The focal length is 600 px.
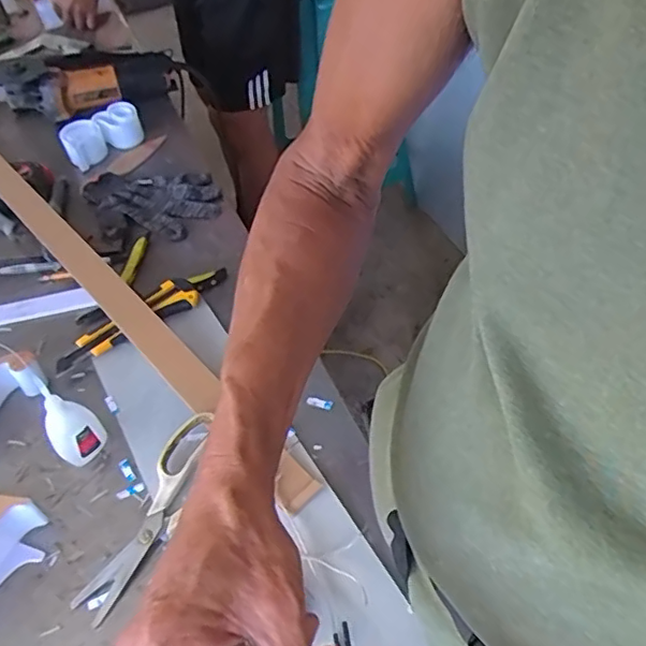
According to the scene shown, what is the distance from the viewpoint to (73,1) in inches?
47.77

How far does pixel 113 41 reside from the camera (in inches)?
48.69

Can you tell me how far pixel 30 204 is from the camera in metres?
0.837

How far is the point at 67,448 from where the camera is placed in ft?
1.779

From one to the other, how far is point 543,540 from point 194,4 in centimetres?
132.7

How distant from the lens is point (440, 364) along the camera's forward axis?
1.114 feet

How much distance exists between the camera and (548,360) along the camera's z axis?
269 mm

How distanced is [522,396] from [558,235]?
0.074m

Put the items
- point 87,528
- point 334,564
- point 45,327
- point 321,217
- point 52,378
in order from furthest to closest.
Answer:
point 45,327, point 52,378, point 87,528, point 334,564, point 321,217

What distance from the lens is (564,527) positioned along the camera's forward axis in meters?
0.242

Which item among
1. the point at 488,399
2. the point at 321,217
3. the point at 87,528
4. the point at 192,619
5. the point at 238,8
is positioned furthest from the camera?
the point at 238,8

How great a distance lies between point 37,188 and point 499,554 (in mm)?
790

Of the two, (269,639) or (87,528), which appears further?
(87,528)

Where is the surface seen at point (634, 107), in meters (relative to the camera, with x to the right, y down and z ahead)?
(0.100, -0.069, 0.191)

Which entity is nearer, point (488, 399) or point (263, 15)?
point (488, 399)

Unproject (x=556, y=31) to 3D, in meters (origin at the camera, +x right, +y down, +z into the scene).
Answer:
(0.083, -0.103, 0.211)

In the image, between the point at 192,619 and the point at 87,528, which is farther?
the point at 87,528

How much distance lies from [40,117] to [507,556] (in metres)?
1.016

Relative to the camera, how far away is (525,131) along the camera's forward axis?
240 mm

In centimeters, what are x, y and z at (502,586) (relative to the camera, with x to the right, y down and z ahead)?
(8.5, 12.5, 28.2)

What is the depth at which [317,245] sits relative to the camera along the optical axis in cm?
38.3

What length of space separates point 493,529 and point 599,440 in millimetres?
62

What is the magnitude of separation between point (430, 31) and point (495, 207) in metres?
0.095
